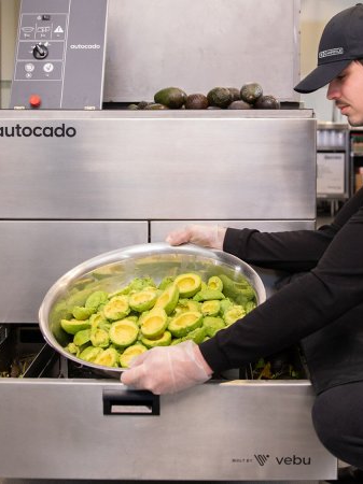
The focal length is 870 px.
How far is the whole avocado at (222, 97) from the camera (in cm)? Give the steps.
Endpoints: (206, 97), (235, 97)
Actual span ≈ 8.2 cm
Span in pixels = 235 - 206 = 29 px
Distance = focal length · actual span / span in pixels = 870 · 8.2 / 29 = 246.0 cm
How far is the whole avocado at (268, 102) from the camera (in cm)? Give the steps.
Endpoints: (254, 103), (280, 103)
Actual span ≈ 7.0 cm
Span in pixels = 280 - 254 = 26 px
Distance = focal length · actual span / span in pixels = 870 · 7.0 / 26 = 234.2 cm
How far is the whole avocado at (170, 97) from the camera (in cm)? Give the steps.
Endpoints: (153, 97), (186, 97)
Actual span ≈ 9.2 cm
Span in pixels = 186 - 153 = 33 px
Distance = focal length · actual span / span in pixels = 870 · 9.2 / 33 = 242.5 cm
